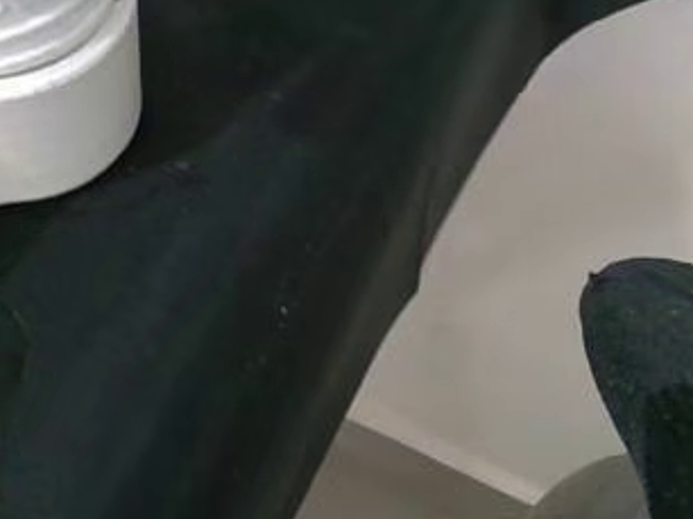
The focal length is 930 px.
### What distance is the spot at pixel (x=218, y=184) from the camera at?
The spot at pixel (x=218, y=184) sits about 21.8 cm away.

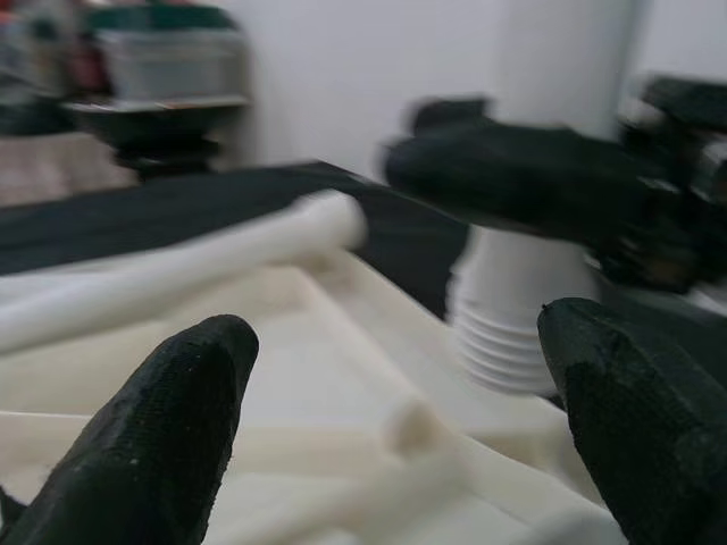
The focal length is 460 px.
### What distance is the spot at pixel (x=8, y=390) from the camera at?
The spot at pixel (x=8, y=390) sits about 26.1 cm away.

